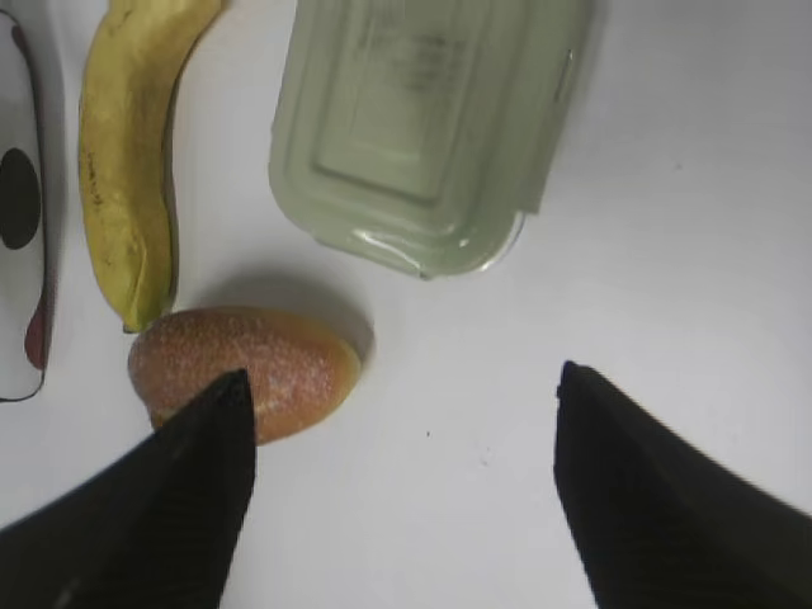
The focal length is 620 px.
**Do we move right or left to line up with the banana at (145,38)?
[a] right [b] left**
b

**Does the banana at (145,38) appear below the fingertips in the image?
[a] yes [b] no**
b

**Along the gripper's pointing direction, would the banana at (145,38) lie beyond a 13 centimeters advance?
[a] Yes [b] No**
a

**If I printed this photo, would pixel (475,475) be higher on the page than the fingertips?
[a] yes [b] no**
b

